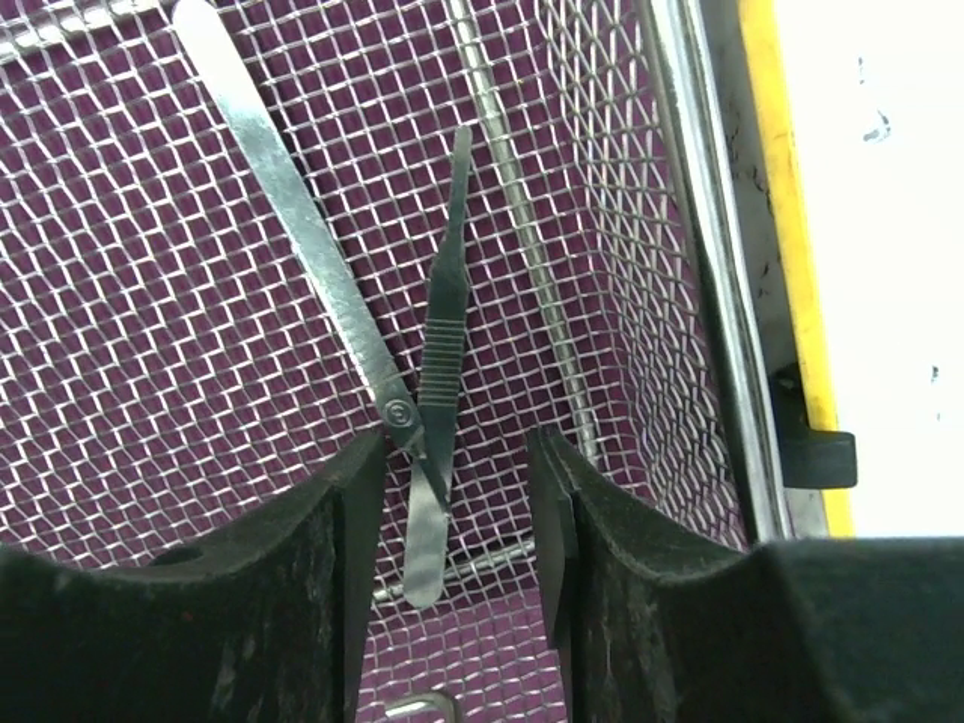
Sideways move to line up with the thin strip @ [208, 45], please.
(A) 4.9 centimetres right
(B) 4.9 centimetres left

B

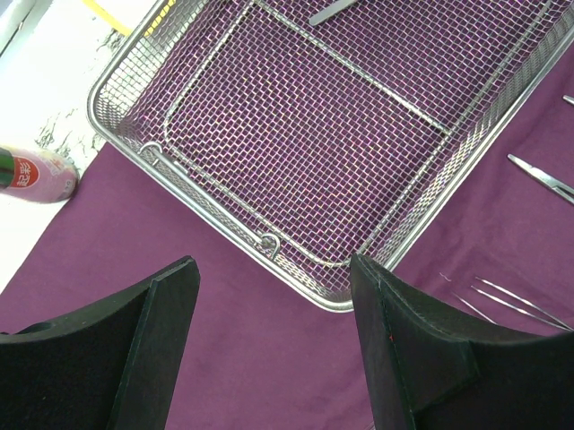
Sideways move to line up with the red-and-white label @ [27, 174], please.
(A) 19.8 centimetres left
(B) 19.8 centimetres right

A

